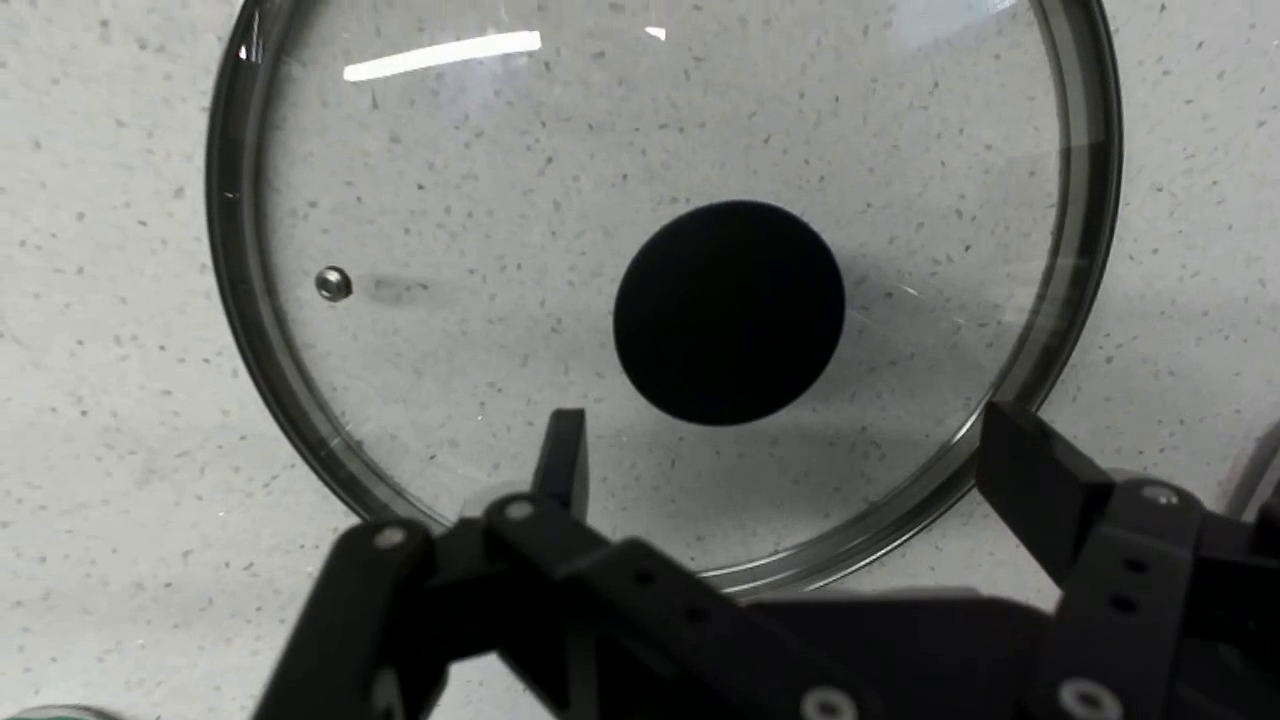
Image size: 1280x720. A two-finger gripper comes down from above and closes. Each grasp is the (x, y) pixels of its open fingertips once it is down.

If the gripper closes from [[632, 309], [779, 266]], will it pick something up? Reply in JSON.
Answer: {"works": false, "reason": "too_narrow"}

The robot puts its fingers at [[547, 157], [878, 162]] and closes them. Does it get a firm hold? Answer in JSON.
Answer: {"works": false, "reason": "slips"}

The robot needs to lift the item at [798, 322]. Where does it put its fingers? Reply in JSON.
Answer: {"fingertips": [[591, 366], [827, 201]]}

